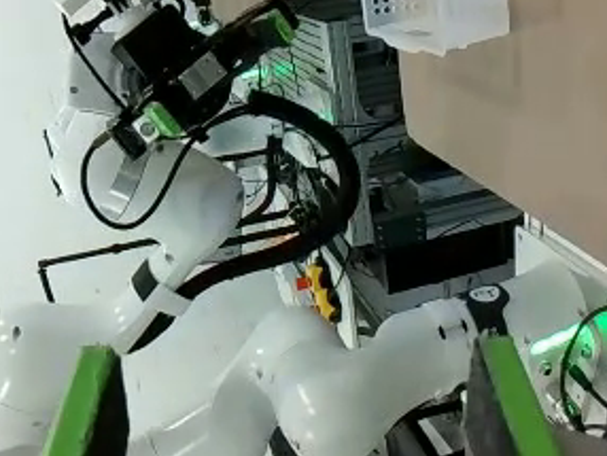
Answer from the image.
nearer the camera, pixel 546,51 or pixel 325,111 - pixel 546,51
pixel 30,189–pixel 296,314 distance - 12.0 feet
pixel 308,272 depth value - 7.2 feet
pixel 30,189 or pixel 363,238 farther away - pixel 30,189
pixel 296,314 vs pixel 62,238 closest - pixel 296,314
